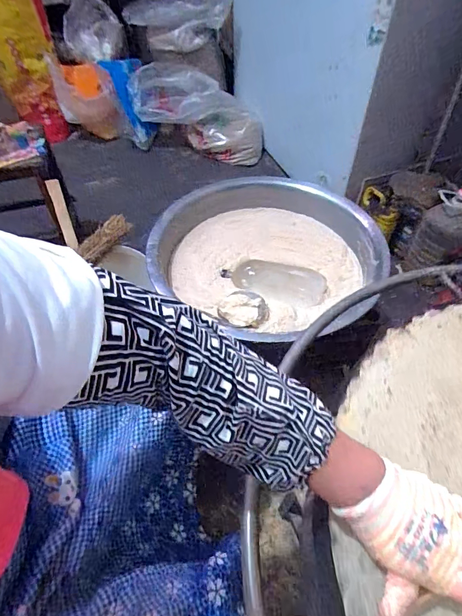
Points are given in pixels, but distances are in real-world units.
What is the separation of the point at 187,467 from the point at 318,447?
14.06 inches

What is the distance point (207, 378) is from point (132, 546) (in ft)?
1.118

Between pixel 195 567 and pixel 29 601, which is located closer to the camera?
pixel 29 601

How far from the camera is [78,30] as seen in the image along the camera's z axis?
2112mm

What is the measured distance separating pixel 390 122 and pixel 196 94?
879mm

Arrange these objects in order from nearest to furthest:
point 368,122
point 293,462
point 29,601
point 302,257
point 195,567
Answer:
point 293,462 → point 29,601 → point 195,567 → point 302,257 → point 368,122

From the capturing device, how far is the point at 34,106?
2.001 m

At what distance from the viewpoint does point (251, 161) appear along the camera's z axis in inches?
68.09

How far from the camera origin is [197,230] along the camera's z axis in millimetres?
997

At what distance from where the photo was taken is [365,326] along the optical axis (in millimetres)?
691

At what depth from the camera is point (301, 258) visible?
0.942 metres

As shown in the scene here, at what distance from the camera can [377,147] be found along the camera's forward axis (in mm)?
1254

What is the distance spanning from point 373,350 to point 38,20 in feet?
7.576

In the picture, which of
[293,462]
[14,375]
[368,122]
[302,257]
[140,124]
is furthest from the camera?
[140,124]

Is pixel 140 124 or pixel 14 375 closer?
pixel 14 375

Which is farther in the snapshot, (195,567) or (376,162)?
(376,162)

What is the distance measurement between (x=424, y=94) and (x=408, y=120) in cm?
7.8

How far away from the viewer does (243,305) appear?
2.755 feet

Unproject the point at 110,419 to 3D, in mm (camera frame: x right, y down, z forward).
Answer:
(-158, 147, 493)

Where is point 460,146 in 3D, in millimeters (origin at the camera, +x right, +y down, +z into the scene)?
(753, -528, 1232)

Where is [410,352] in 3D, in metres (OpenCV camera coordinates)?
(0.240, 0.059, 0.502)

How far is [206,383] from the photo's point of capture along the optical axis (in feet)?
0.972

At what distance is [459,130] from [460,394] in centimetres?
106.8
